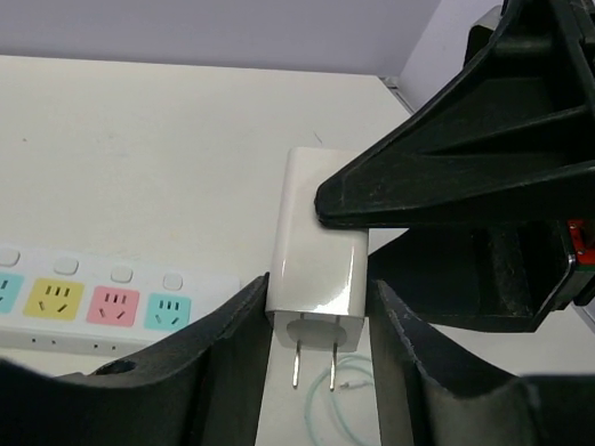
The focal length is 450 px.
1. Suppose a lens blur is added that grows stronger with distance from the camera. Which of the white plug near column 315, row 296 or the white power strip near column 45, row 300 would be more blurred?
The white power strip.
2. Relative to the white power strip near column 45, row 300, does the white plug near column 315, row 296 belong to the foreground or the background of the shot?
The foreground.
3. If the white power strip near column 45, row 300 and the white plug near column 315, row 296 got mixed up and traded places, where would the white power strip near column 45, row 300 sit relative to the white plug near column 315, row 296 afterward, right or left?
Right.
